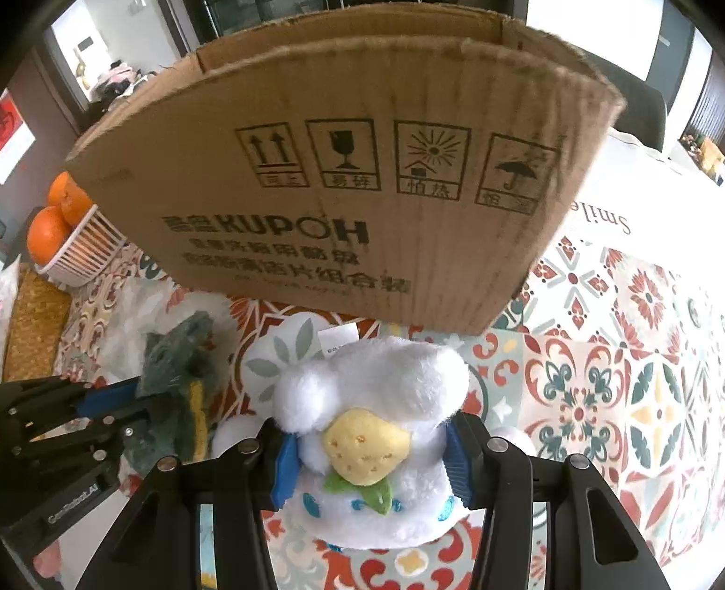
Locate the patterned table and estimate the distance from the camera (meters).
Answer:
column 601, row 391, 0.134 m
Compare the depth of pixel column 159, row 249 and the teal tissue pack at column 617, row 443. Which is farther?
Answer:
Not in the image
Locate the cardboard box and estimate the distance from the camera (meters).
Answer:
column 348, row 180, 0.074 m
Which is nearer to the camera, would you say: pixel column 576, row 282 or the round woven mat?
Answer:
Not in view
